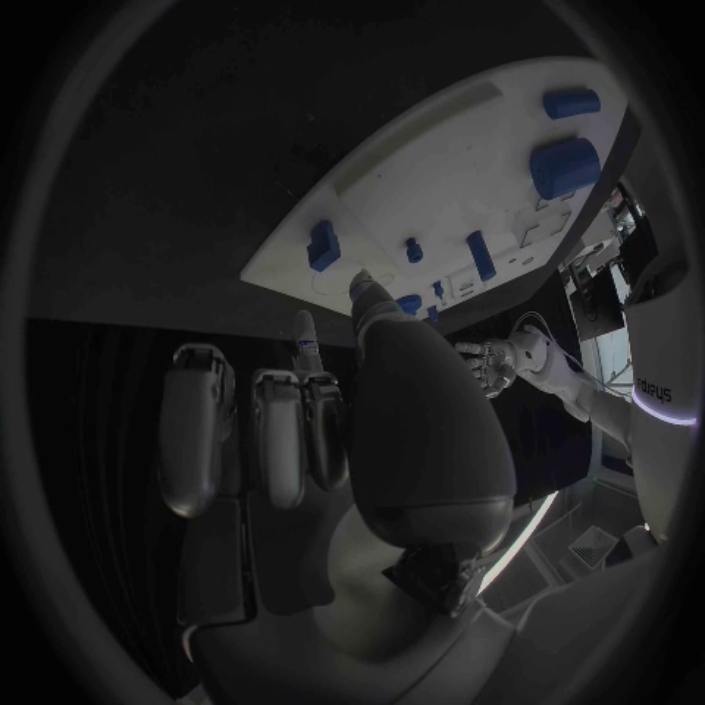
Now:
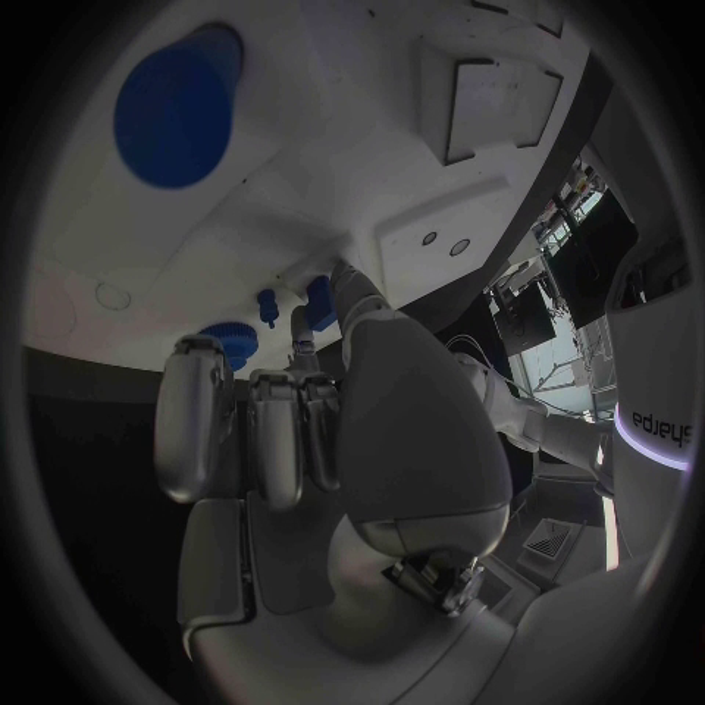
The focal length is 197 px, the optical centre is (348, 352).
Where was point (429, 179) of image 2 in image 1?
[513, 241]
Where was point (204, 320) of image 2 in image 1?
[406, 293]
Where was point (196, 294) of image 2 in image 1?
[414, 282]
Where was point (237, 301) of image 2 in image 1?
[425, 286]
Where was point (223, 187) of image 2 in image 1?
[459, 258]
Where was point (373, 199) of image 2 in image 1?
[491, 250]
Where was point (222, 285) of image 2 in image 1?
[426, 279]
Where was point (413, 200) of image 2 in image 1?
[506, 248]
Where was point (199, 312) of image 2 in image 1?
[408, 289]
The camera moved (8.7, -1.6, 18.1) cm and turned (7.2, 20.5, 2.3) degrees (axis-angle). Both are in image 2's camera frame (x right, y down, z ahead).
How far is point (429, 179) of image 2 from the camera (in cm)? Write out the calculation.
Same point in image 1: (513, 241)
Lens distortion: too large to triangulate
Depth ~ 9.4 cm
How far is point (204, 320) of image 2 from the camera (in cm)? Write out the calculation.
Same point in image 1: (406, 293)
Lens distortion: too large to triangulate
Depth ~ 12.4 cm
